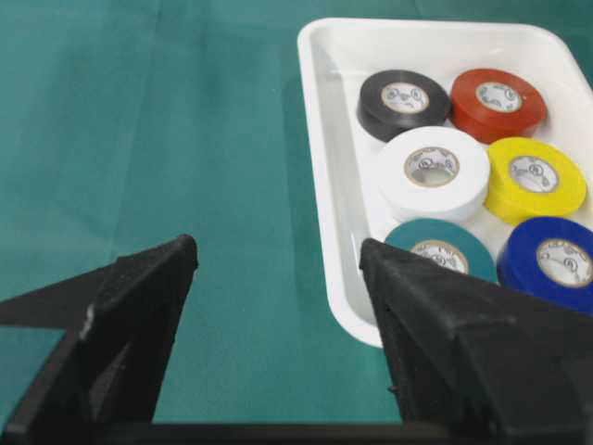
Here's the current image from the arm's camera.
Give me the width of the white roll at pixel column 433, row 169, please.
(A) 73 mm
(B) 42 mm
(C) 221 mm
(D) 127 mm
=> (A)
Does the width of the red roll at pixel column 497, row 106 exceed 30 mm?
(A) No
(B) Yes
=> (B)
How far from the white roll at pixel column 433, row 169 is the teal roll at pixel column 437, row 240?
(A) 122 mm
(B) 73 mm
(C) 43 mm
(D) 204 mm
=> (B)
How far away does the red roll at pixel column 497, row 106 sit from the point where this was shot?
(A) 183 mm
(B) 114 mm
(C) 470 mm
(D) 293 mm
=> (C)
